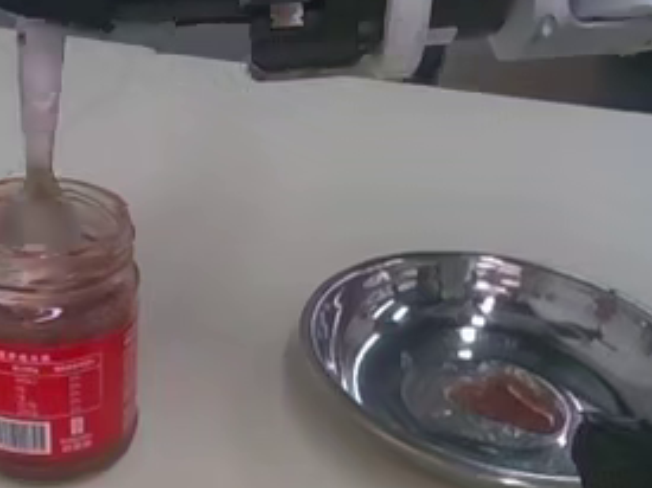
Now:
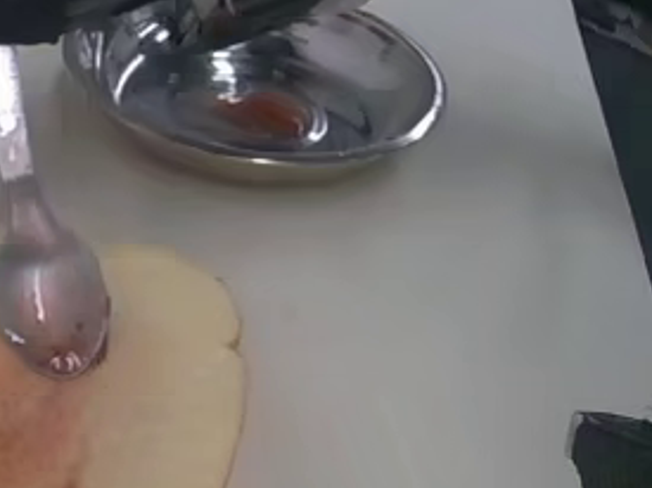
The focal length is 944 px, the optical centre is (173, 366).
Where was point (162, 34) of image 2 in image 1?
[399, 312]
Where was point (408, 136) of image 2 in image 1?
out of view
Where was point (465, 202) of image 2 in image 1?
out of view
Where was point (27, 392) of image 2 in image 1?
out of view
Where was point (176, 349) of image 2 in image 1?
out of view
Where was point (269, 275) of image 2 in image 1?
out of view
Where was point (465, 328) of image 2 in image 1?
out of view
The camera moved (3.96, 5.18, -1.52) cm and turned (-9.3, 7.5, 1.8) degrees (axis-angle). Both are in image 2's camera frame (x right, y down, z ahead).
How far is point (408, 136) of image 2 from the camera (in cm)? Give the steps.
Same point in image 1: out of view, so can't triangulate
Depth by eye: about 31.3 cm
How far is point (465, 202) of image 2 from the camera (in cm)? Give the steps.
Same point in image 1: out of view, so can't triangulate
Depth by eye: about 32.5 cm
